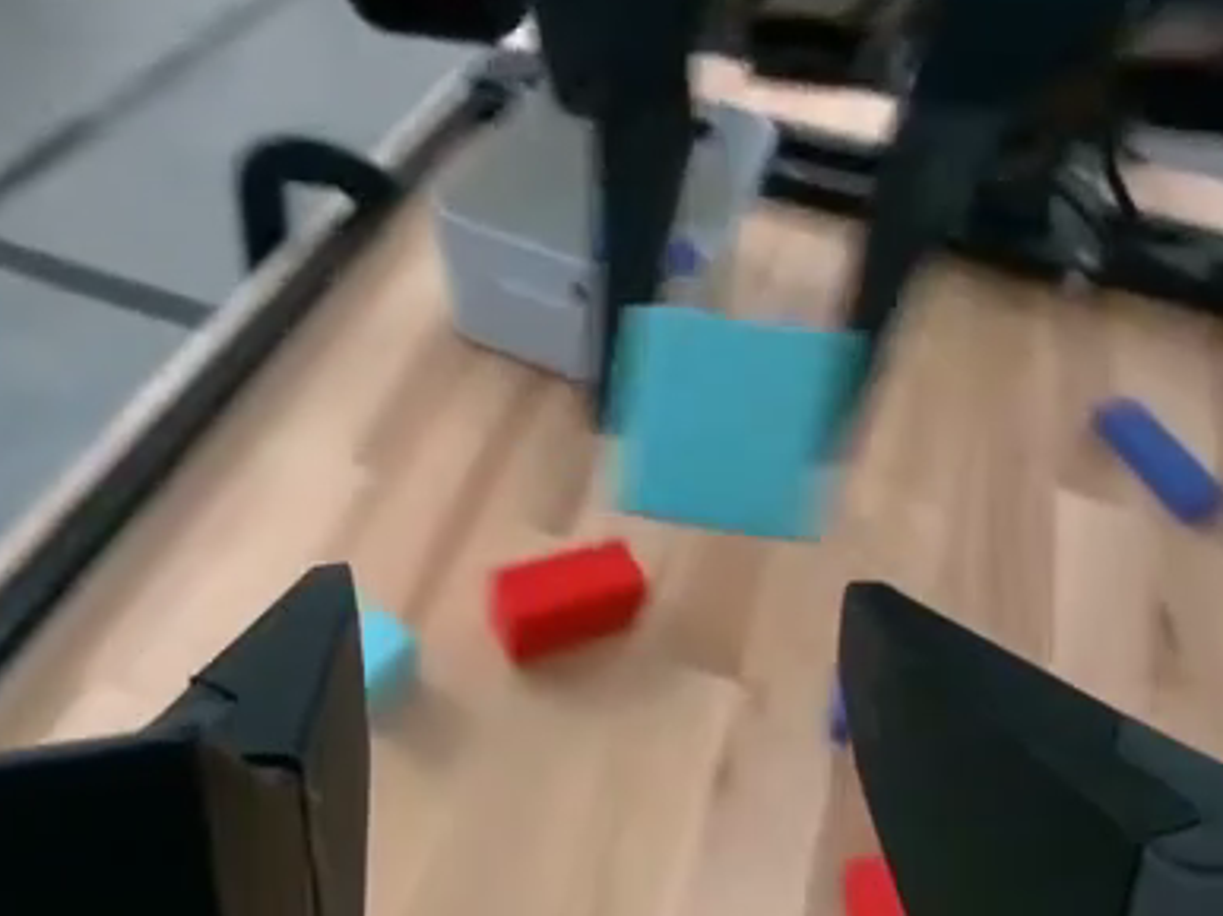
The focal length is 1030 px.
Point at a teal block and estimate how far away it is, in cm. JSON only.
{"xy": [727, 423], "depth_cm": 13.9}
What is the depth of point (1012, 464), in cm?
53.9
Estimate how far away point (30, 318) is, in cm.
181.0
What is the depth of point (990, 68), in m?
0.16
